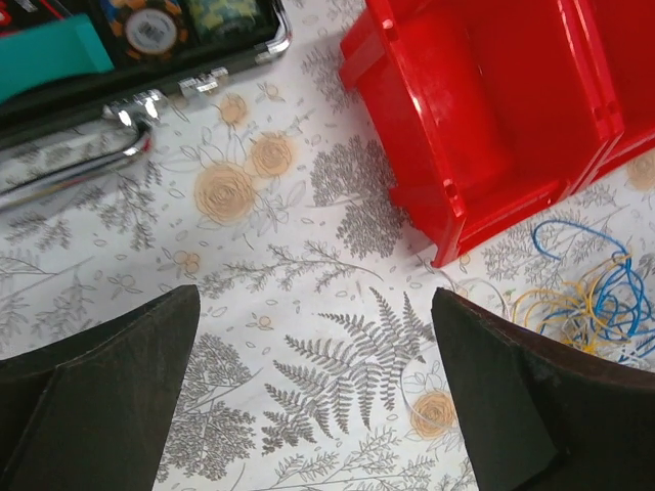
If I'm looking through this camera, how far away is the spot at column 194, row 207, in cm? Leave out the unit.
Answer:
26.6
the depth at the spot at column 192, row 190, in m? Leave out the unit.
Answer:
0.265
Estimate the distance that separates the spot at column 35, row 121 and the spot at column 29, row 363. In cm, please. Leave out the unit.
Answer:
18.2
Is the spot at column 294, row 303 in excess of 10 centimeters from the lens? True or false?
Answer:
true
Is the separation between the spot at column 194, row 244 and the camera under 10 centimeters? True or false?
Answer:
false
